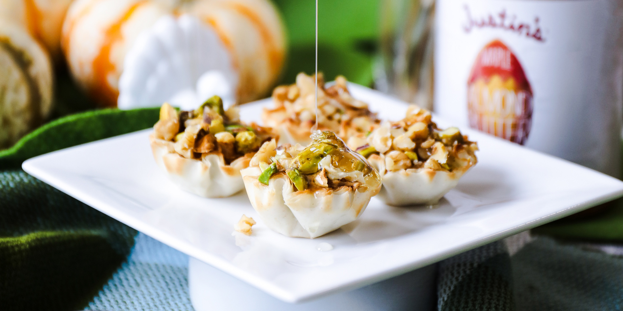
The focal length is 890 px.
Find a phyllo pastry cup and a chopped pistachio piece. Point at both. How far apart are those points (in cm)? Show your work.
Phyllo pastry cup: pixel (309, 186), depth: about 28.7 cm
Chopped pistachio piece: pixel (312, 156), depth: about 28.8 cm
Gap in the image plane: about 1.0 cm
Depth gap = 28.8 - 28.7 = 0.1 cm
Straight-line distance = sqrt(gap in the image plane^2 + depth gap^2) = sqrt(1.0^2 + 0.1^2) = 1.0 cm
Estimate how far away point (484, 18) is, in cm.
36.9
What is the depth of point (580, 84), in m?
0.36
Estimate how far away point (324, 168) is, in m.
0.29
